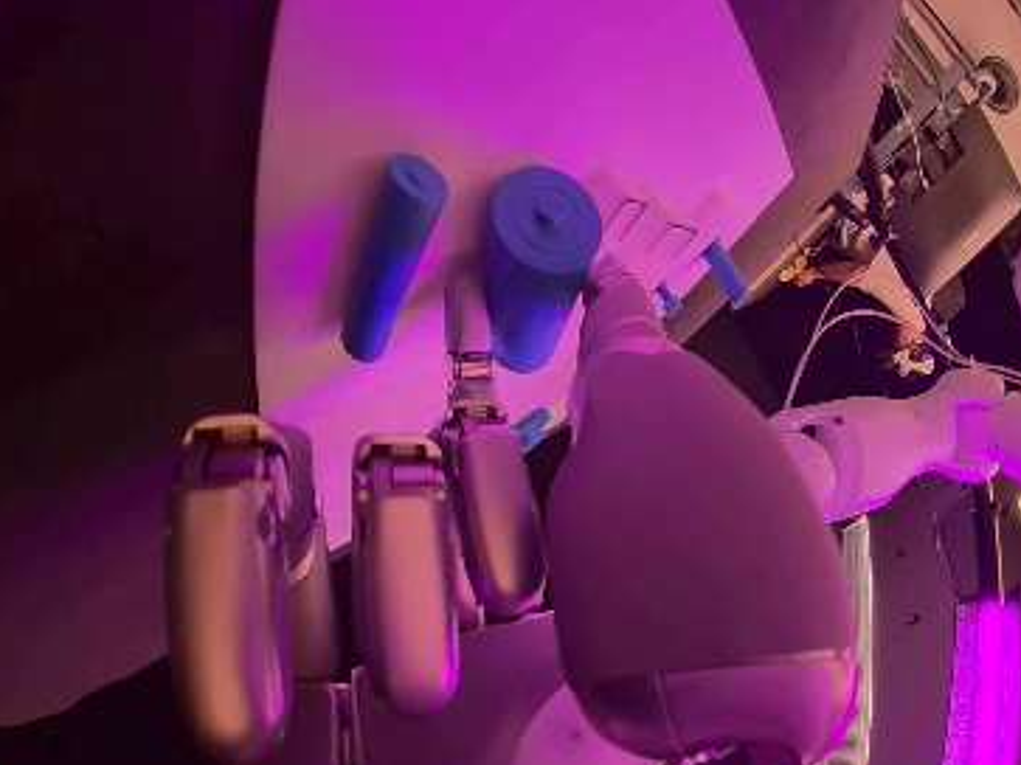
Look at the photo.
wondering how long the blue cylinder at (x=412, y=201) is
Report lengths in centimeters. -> 4.9
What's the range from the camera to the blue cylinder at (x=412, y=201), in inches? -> 2.9
